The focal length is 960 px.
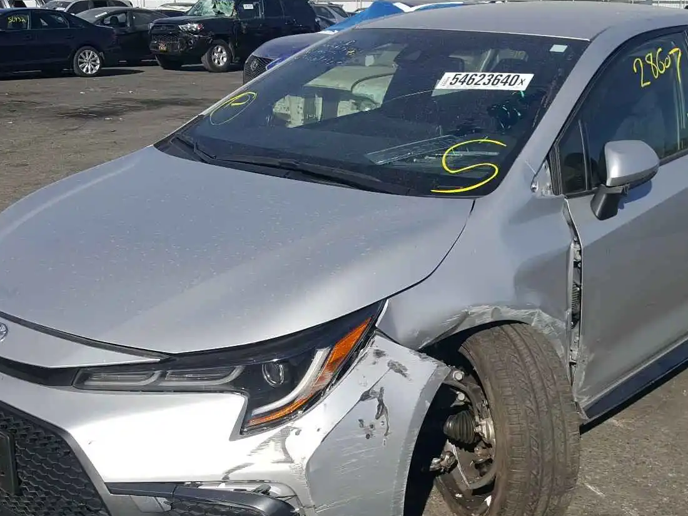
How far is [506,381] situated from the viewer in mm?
2819

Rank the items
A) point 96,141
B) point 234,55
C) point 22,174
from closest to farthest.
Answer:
point 22,174
point 96,141
point 234,55

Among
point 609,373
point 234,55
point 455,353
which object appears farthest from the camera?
point 234,55

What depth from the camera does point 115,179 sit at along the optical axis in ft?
11.7

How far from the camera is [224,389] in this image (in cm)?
242

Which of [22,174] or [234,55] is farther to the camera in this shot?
[234,55]

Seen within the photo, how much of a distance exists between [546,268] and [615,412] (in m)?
1.28

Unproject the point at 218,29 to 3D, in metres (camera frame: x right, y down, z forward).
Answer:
(-2.72, -4.96, 21.23)

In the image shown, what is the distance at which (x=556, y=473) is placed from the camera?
289 cm

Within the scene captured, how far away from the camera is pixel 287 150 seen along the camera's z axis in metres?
3.52

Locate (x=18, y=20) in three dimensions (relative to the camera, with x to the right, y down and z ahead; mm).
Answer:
(-6236, -4558, 18951)

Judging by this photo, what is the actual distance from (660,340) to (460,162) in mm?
1142

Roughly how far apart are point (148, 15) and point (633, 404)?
21.2 meters

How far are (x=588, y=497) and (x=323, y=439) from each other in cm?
138

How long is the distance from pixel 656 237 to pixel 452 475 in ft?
3.84

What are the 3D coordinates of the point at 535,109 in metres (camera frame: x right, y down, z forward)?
(0.66, -0.52, 3.32)

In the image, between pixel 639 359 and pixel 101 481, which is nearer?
pixel 101 481

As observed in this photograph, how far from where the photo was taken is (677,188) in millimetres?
3583

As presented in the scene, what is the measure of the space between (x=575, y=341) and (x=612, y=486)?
634 millimetres

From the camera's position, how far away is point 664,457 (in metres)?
3.65

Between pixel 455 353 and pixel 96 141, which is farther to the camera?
pixel 96 141

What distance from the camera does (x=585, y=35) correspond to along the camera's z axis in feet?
11.8

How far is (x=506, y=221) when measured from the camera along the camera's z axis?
296cm
